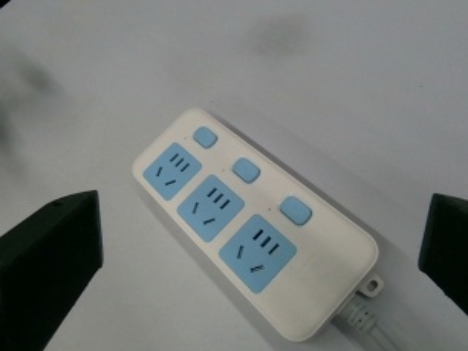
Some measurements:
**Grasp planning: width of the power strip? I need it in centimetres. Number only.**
6.9

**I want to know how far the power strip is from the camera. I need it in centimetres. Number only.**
18.2

